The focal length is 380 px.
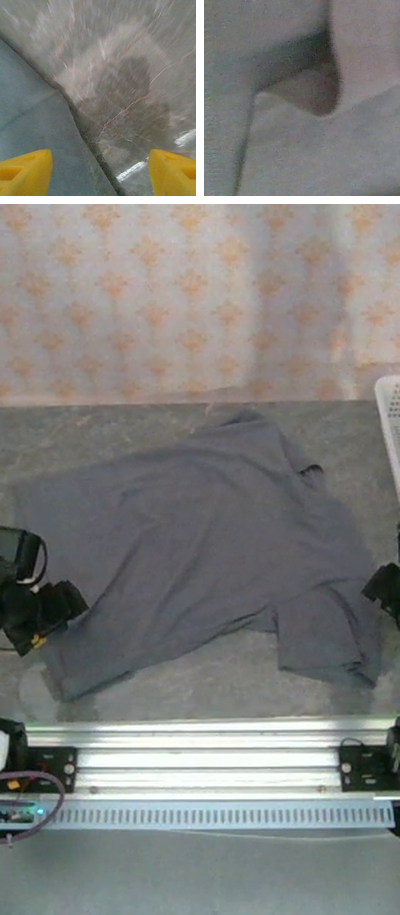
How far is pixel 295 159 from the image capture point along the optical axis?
170mm

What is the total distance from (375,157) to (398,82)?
0.128 ft

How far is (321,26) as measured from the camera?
0.490ft

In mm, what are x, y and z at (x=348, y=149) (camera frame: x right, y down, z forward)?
(22, 24, 174)

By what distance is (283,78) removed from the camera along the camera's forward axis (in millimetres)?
155

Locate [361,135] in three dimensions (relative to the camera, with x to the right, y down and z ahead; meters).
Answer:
(0.027, 0.017, 0.172)

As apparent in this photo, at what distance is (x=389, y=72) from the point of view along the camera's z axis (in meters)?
0.163

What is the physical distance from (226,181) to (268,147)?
0.023 meters

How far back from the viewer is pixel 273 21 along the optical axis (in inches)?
5.72

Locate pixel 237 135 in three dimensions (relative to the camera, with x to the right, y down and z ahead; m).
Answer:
(-0.026, 0.015, 0.161)

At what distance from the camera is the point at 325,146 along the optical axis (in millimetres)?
171

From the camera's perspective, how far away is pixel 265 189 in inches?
6.82

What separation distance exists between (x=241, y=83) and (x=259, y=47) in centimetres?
1.6

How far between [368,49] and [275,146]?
0.058 metres

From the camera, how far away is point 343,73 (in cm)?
15.5

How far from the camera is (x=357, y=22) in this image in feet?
0.498
